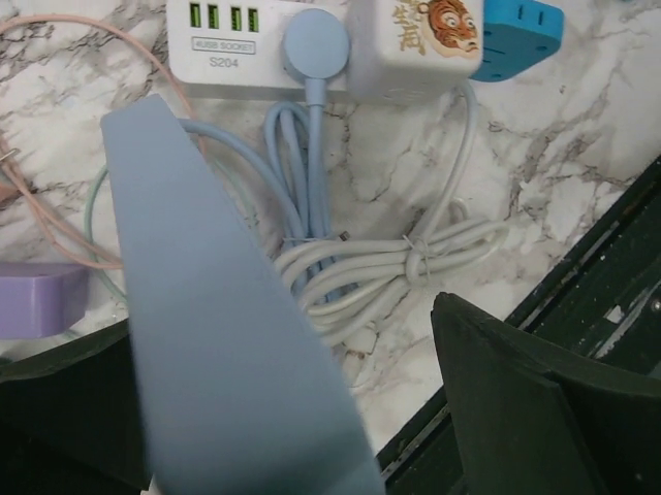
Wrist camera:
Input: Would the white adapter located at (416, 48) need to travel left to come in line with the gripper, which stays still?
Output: Yep
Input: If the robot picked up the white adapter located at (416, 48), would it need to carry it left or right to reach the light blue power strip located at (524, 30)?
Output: Right
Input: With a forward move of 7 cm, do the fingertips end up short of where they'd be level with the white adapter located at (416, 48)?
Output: Yep
